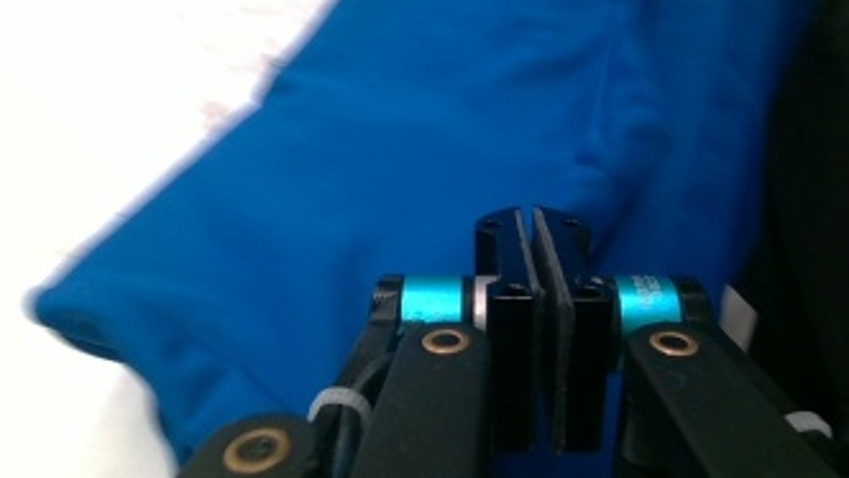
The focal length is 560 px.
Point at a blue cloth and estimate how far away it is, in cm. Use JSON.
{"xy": [517, 75], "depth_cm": 17.8}
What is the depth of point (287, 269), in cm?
16.0
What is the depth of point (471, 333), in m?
0.076
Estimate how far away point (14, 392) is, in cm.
18.8
